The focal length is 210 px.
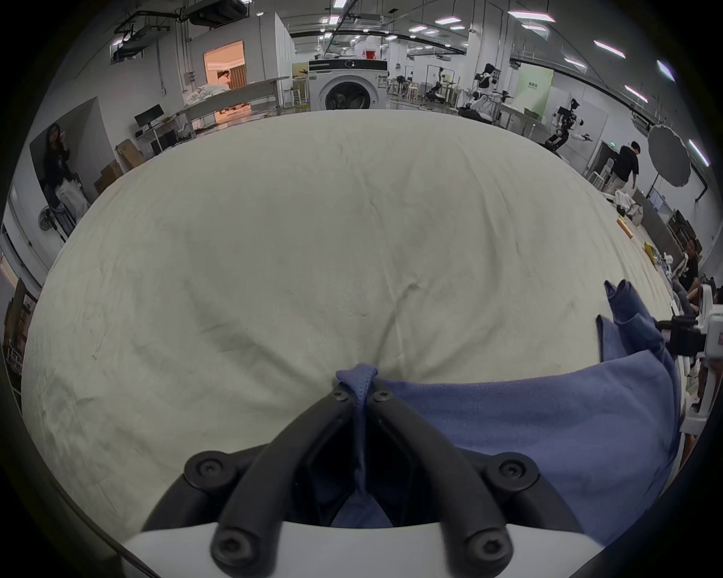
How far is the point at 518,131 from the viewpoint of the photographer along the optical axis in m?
3.335

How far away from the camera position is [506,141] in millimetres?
445

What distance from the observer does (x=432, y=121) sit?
17.27 inches

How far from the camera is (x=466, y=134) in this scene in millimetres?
393

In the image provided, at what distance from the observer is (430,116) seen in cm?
49.1

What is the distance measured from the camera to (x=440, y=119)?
18.63 inches

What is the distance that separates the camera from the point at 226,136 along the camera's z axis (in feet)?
1.229
